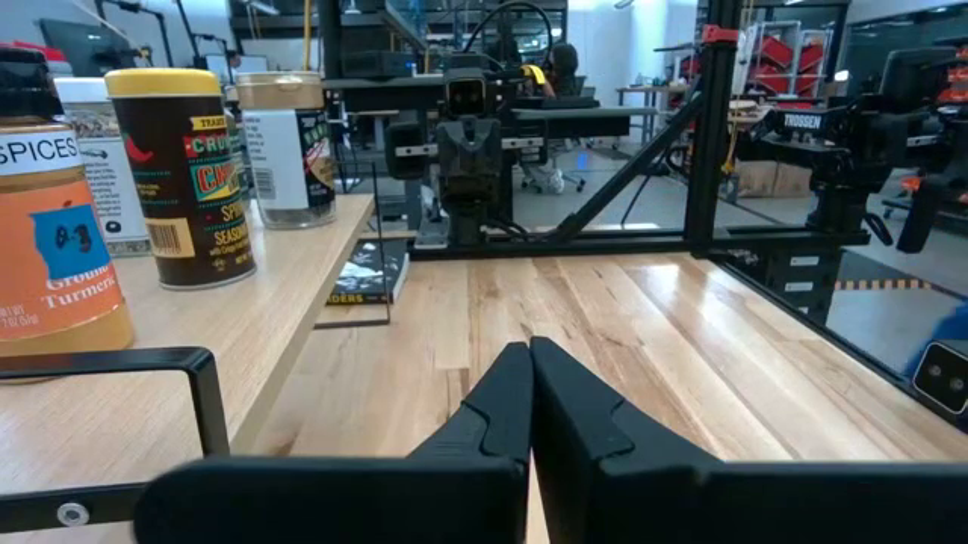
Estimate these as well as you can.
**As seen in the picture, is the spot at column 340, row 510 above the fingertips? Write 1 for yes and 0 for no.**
0

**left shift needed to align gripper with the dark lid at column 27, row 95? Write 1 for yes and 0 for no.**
1

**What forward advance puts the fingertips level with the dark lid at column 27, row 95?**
7.6 cm

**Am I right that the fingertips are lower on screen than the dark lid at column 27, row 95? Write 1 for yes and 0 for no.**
1

